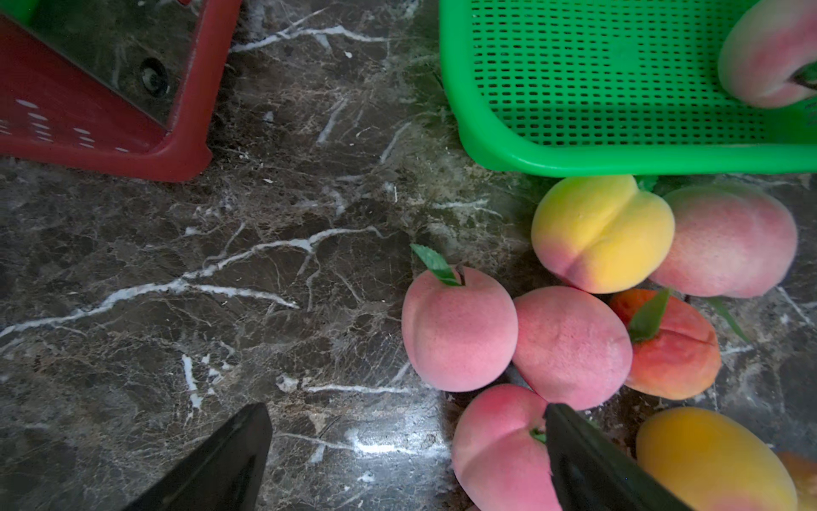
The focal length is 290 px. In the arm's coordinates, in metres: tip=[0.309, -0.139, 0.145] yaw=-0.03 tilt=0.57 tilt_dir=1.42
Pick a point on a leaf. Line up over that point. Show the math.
Leaf: at (432, 259)
Where the gripper would land: (392, 337)
Error right in the image ≈ 0.021 m
Error up in the image ≈ 0.054 m
Image right, in the arm's axes = (cos(yaw), sin(yaw)) = (cos(-0.03), sin(-0.03)) = (1.000, -0.030)
Image up, in the arm's axes = (-sin(yaw), cos(yaw)) = (0.030, 1.000)
Move = error right × image right + error up × image up = 0.021 × (1.000, -0.030) + 0.054 × (0.030, 1.000) = (0.023, 0.053) m
New position = tip + move = (0.309, -0.139) + (0.023, 0.053) = (0.332, -0.086) m
Length of the move = √(0.023² + 0.053²) = 0.058 m
Lined up before the move (within 0.02 m)? 0.058 ≥ 0.02, so no
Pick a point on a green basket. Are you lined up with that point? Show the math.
Green basket: at (583, 87)
Where the gripper would land: (392, 337)
Error right in the image ≈ 0.169 m
Error up in the image ≈ 0.202 m
Image right, in the arm's axes = (cos(yaw), sin(yaw)) = (cos(-0.03), sin(-0.03)) = (1.000, -0.030)
Image up, in the arm's axes = (-sin(yaw), cos(yaw)) = (0.030, 1.000)
Move = error right × image right + error up × image up = 0.169 × (1.000, -0.030) + 0.202 × (0.030, 1.000) = (0.175, 0.197) m
New position = tip + move = (0.309, -0.139) + (0.175, 0.197) = (0.484, 0.058) m
Length of the move = √(0.175² + 0.197²) = 0.264 m
Lined up (within 0.02 m)? 0.264 ≥ 0.02, so no
